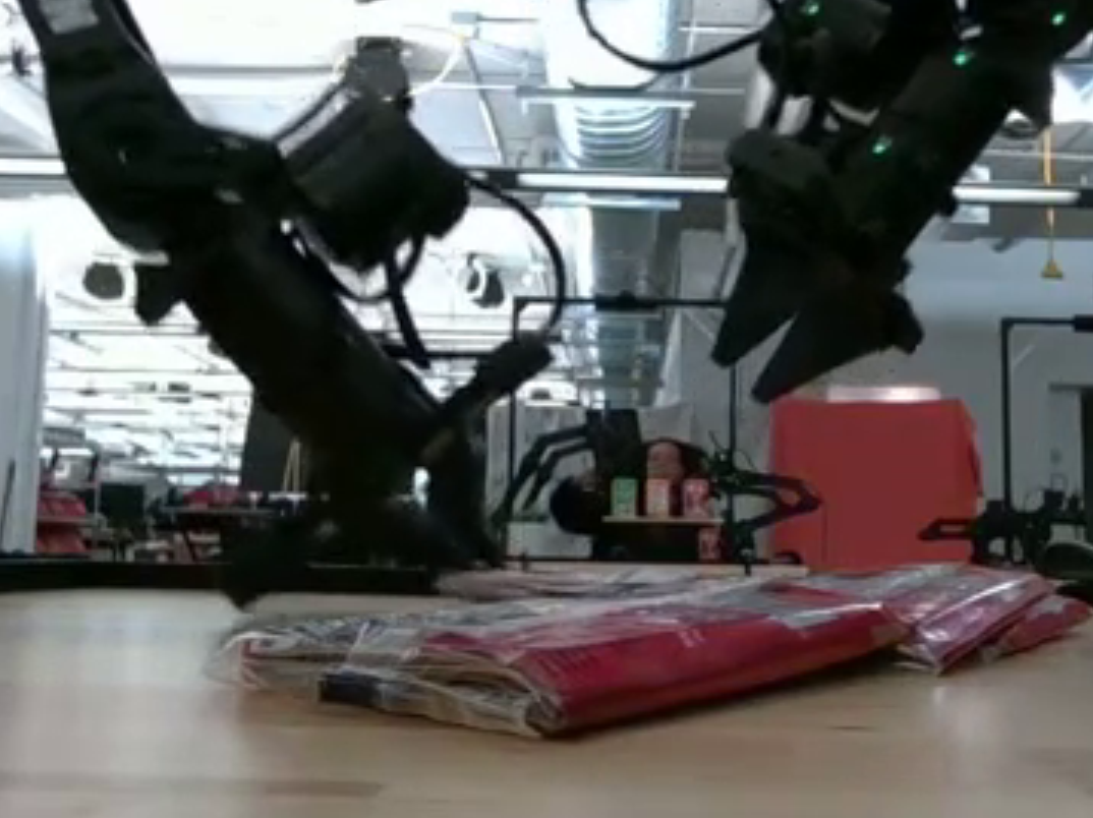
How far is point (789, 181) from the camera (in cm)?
44.1
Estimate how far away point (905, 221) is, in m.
0.503
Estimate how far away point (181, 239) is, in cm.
46.0
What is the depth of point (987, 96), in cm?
49.7
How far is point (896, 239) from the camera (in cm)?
50.6
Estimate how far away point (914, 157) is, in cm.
49.4
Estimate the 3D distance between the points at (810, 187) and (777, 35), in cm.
15.2
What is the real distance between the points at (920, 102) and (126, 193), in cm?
37.1
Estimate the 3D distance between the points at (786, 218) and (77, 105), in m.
0.310
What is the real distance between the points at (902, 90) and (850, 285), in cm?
10.2
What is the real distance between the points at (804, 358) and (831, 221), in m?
0.110
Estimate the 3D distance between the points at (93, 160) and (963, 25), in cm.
44.6
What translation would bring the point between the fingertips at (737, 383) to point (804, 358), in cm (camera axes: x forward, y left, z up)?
1.9, -3.9, 1.5
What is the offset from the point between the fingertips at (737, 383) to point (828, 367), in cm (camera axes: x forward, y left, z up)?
1.6, -5.2, 1.0
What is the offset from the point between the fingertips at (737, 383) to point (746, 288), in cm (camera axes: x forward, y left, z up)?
-3.4, -0.2, 4.5
